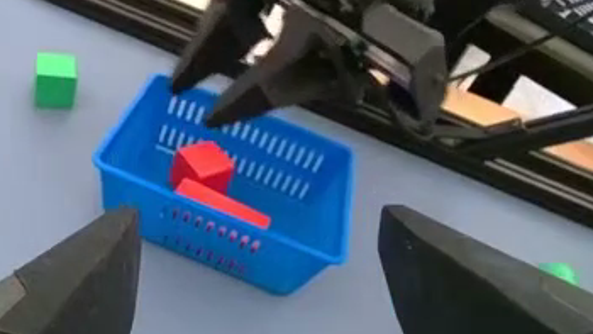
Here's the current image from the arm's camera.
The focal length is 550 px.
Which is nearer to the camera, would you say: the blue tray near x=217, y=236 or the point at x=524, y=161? blue tray near x=217, y=236
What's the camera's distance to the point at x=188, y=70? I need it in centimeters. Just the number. 31.2
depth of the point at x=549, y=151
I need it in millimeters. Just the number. 603
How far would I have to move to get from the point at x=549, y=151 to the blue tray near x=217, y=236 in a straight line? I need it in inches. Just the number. 16.3
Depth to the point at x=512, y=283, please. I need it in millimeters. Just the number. 77
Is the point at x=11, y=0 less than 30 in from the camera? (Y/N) Y.
